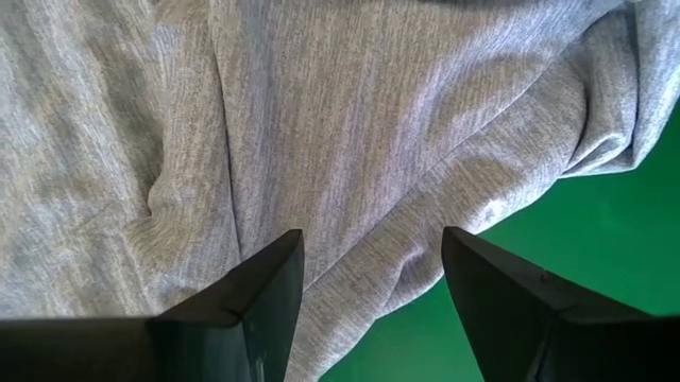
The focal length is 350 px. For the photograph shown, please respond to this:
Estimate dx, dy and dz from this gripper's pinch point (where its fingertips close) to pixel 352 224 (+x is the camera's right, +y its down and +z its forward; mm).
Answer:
(-6, -7, 20)

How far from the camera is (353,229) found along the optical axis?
129 mm

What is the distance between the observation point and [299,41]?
0.471ft

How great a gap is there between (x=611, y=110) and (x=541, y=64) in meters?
0.032

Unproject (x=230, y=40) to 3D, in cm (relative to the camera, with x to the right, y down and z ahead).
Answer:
(-4.2, -5.9, 13.3)

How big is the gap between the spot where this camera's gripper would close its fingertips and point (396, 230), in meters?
0.026

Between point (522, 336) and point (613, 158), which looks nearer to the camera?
point (522, 336)

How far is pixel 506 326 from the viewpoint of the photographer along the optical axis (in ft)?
0.238

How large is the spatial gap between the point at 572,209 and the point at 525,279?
0.315ft

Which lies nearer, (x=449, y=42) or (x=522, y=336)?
(x=522, y=336)

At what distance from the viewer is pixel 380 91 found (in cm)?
13.3

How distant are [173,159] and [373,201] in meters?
0.078

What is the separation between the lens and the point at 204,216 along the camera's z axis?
128 millimetres

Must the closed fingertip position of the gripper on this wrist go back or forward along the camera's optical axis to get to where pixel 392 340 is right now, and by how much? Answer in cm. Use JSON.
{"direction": "forward", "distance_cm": 2.8}

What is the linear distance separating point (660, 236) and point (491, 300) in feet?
0.391

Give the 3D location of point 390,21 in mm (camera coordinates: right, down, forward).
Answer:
(20, -67, 135)

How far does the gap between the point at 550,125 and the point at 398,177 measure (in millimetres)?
64

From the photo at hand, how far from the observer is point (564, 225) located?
0.468ft

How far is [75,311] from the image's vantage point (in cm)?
13.2

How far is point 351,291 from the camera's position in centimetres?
12.8

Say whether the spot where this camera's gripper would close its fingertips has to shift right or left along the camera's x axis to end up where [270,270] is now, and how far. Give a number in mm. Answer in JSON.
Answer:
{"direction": "left", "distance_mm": 26}

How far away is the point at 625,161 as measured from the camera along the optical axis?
0.140 m

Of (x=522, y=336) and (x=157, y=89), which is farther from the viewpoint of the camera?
(x=157, y=89)

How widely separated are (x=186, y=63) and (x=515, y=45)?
0.432 feet

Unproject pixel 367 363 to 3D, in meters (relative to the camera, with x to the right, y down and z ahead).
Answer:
(0.011, 0.068, 0.136)
